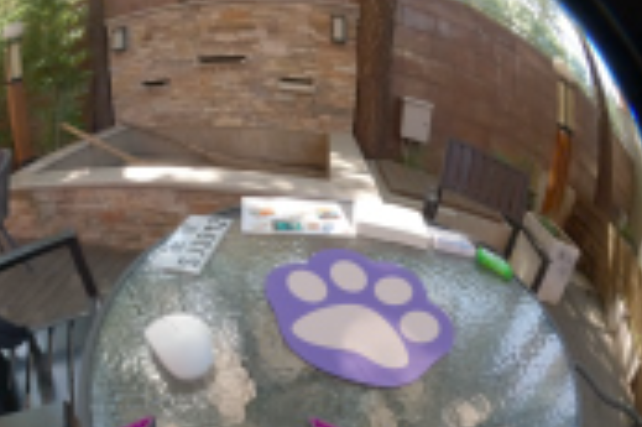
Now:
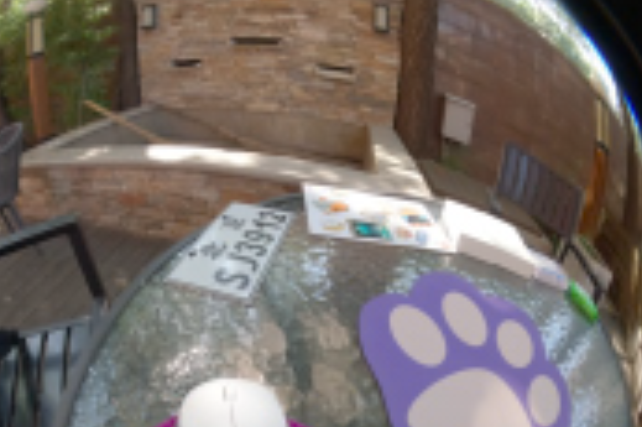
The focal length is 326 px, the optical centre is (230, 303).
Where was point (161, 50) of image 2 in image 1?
[131, 72]
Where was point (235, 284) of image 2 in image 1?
[190, 264]
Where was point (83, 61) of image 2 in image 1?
[59, 85]
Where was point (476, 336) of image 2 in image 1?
[356, 285]
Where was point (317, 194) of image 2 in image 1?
[251, 204]
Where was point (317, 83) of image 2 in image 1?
[279, 96]
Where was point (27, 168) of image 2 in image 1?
[15, 191]
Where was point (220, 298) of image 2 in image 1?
[181, 275]
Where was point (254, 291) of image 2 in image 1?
[202, 268]
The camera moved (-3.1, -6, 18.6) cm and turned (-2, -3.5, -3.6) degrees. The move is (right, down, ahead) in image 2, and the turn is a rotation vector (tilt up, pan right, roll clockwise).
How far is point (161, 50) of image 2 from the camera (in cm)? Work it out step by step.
Match in image 1: (131, 72)
Lens distortion: too large to triangulate
Depth by eye ≈ 251.7 cm
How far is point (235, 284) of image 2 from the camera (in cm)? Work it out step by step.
Match in image 1: (190, 264)
Lens distortion: small
Without the rotation = (190, 264) rotated by (2, 3.5, 3.6) degrees = (213, 251)
Disparity in y = 251 - 284 = -33 px
Pixels from centre = 251 - 303 = -52 px
Depth = (focal length * move down - pixels from centre * move ahead) / disparity = (326 * (-6) - (-52) * 18.6) / (-33) = (-1956 - (-967.2)) / (-33) = -988.8 / (-33) = 30.0 cm
